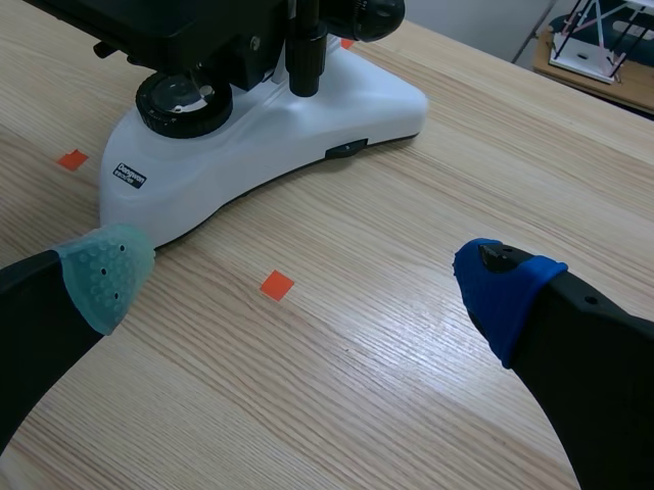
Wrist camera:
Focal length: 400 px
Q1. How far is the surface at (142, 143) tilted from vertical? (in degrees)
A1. 62

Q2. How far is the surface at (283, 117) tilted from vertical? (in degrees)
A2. 58

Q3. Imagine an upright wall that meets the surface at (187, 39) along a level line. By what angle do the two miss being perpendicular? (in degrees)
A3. 85

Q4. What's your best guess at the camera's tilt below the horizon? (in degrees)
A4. 60

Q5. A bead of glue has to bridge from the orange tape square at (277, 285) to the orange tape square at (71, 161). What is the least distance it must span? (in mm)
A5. 195

